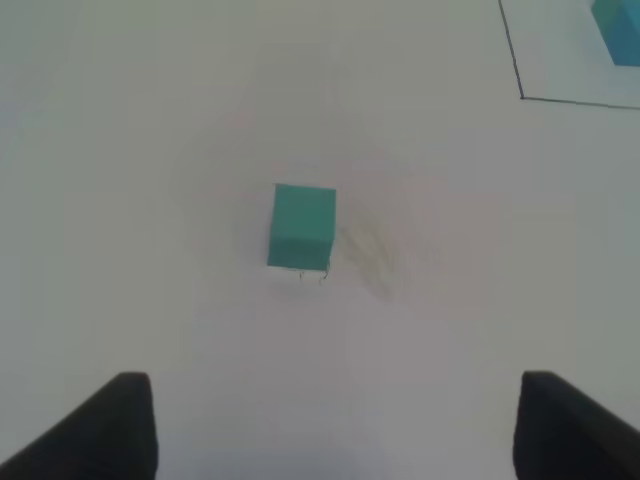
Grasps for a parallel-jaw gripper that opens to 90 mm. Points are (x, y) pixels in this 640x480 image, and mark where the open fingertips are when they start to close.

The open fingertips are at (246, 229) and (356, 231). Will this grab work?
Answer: Yes

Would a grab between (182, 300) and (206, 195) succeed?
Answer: No

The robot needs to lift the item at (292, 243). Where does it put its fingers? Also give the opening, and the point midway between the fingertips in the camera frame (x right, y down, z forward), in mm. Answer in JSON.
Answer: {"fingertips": [[255, 232], [350, 242]], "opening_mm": 58, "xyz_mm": [-10, 1, 367]}

